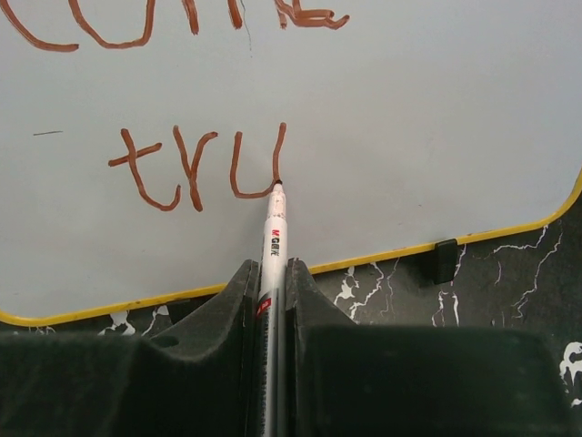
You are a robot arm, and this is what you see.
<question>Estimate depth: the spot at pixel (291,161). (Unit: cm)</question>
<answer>Around 19.5 cm.</answer>
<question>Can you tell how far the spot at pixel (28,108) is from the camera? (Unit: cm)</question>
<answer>Around 15.5 cm.</answer>
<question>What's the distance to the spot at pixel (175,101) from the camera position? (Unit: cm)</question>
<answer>Around 16.7 cm.</answer>
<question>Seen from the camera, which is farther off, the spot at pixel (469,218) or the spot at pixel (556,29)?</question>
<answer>The spot at pixel (469,218).</answer>
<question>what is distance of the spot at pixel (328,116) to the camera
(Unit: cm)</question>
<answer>Around 18.5 cm.</answer>
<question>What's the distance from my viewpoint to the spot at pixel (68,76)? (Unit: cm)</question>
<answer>Around 15.3 cm.</answer>
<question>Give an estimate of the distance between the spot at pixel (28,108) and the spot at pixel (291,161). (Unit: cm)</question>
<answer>Around 11.2 cm.</answer>
